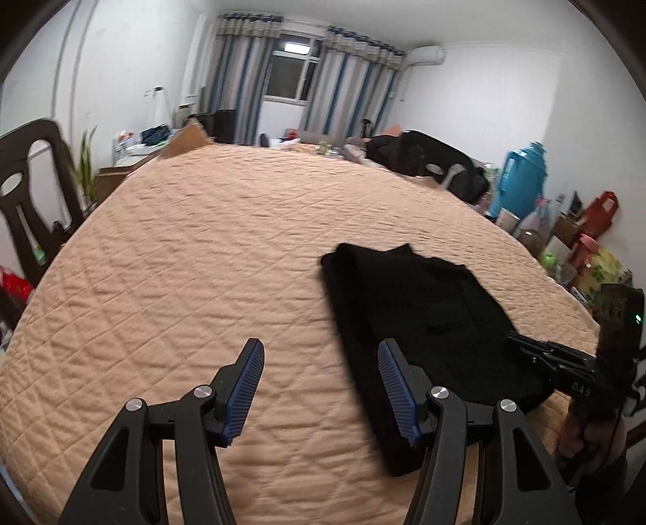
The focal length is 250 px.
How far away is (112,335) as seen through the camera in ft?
0.428

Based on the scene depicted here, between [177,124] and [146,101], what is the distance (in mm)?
983

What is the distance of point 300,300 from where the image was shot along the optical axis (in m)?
0.208

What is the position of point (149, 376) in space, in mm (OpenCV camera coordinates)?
(-107, 63, 121)

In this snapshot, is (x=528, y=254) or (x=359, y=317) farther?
(x=528, y=254)

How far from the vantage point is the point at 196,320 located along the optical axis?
6.54 inches

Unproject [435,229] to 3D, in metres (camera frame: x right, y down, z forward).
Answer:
(0.224, -0.092, 0.433)

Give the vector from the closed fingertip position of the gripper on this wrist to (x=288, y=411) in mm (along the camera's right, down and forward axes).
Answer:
(-18, 46, 3)

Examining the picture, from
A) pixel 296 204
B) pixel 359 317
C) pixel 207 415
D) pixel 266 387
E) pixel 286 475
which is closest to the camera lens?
pixel 207 415

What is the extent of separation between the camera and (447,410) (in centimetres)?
6.4

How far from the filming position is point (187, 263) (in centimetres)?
20.8

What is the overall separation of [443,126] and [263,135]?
2.319 m

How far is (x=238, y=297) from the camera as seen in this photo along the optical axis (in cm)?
19.4

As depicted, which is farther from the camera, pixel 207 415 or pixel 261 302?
pixel 261 302

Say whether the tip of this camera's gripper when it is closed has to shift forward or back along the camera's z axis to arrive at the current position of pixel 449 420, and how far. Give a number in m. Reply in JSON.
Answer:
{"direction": "back", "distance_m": 0.070}

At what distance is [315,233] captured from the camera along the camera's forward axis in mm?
304

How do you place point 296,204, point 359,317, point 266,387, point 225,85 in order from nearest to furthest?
1. point 266,387
2. point 359,317
3. point 296,204
4. point 225,85

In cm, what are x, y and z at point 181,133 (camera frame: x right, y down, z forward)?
(-33.3, -35.0, 46.2)

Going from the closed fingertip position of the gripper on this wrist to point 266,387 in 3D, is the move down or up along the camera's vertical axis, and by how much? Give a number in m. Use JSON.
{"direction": "down", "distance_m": 0.034}

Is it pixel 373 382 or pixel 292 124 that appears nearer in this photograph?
pixel 373 382

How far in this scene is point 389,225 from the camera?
381 mm

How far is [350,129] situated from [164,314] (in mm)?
4580

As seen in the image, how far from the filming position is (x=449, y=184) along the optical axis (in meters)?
0.844

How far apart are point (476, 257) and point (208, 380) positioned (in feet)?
1.483

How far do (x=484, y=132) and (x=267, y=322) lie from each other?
10.078 feet

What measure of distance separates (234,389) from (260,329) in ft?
0.326

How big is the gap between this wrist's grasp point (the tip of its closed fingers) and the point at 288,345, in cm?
4.8
